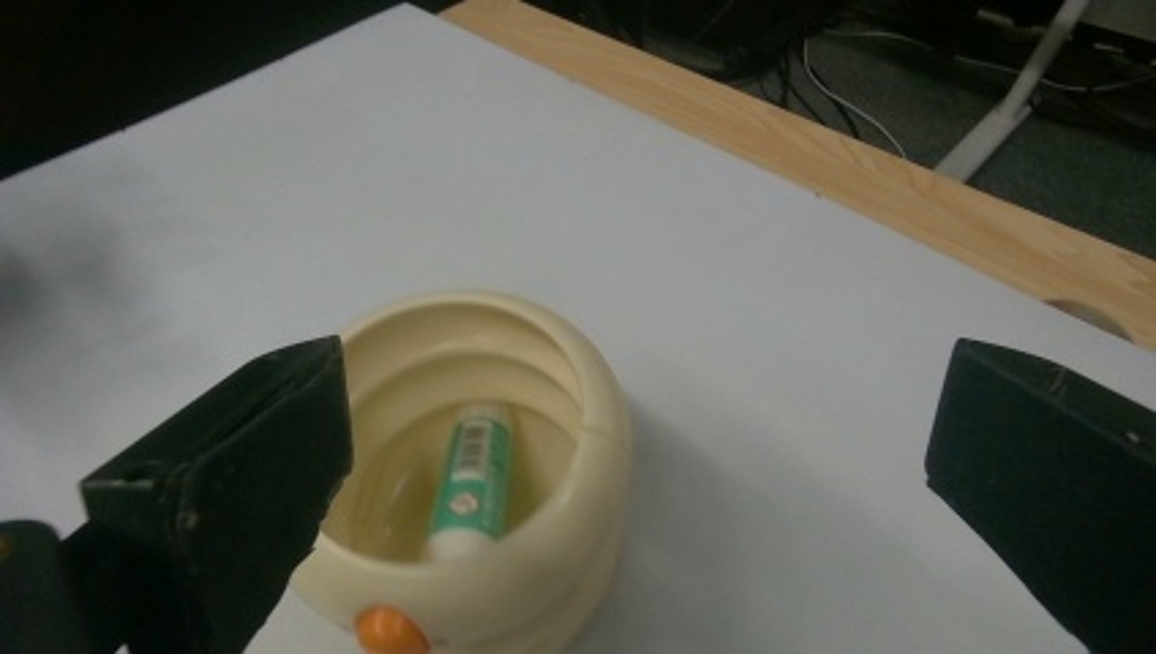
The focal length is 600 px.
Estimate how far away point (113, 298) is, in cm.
31.7
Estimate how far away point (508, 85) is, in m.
0.43
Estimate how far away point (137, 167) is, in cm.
38.7
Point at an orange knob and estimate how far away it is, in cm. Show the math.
Position in the image: (385, 628)
Endpoints: (355, 629), (418, 629)
Apparent size = 418 - 355 = 63 px
Physical size ≈ 1.4 cm
Depth = focal length × physical size / apparent size = 600 × 1.4 / 63 = 13.3 cm
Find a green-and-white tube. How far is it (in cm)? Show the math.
Position in the image: (470, 480)
Endpoints: (443, 481), (508, 490)
Apparent size = √((508 - 443)² + (490 - 481)²) = 66 px
Physical size ≈ 2.3 cm
Depth = focal length × physical size / apparent size = 600 × 2.3 / 66 = 20.9 cm
